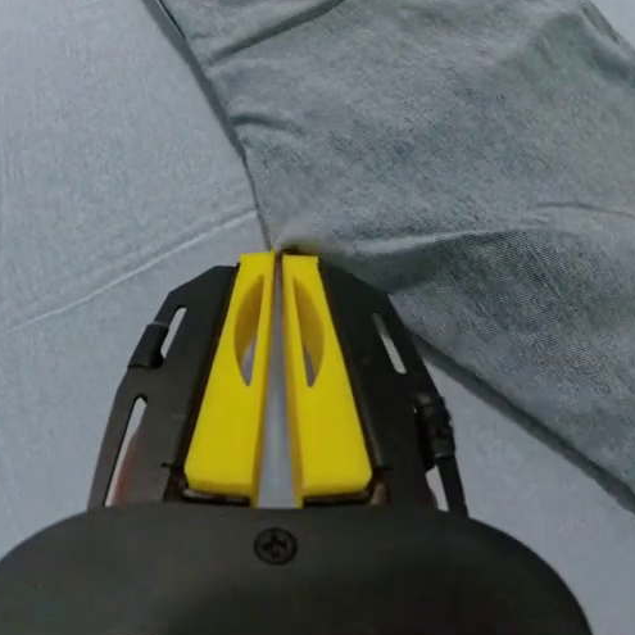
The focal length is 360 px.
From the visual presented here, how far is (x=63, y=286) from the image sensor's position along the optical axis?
0.570 feet

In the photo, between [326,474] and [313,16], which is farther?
[313,16]

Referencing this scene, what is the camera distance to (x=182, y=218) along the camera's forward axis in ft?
0.605

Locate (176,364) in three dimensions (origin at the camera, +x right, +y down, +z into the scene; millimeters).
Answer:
(-33, 12, 81)

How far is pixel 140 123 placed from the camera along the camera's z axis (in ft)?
0.625

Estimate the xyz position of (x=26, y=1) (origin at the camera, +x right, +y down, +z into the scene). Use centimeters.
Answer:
(-29.5, -31.7, 19.5)

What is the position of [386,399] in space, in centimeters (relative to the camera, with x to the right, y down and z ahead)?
(1.6, 1.9, 8.1)

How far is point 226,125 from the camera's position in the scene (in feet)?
0.631

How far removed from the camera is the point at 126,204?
0.600 ft

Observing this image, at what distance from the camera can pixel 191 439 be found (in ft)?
0.234

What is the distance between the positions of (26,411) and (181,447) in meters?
0.177

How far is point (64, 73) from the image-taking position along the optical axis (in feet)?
0.622

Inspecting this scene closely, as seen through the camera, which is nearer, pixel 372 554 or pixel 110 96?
pixel 372 554

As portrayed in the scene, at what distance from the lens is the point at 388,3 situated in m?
0.191

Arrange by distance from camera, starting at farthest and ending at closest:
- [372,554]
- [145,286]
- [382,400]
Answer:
[145,286] > [382,400] > [372,554]

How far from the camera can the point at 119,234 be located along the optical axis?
0.180 meters

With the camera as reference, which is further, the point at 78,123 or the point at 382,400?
the point at 78,123

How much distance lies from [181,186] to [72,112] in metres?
0.113

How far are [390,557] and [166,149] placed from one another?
22.2 cm

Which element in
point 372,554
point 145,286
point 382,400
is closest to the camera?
point 372,554

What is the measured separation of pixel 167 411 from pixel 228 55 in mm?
233

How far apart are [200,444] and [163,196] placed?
0.163m

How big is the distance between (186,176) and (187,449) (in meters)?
0.168
